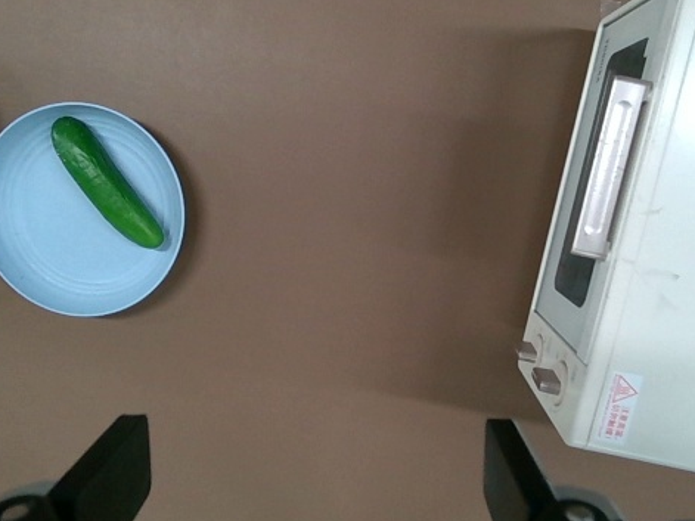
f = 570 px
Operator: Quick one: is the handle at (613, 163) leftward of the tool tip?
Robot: No
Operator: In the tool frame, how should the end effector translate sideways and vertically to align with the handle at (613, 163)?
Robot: The alignment correction needed for the handle at (613, 163) in the end effector's frame is 191mm to the right and 64mm up.
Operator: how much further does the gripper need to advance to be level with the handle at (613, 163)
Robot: The approach-axis offset between the TCP and the handle at (613, 163) is 273mm.
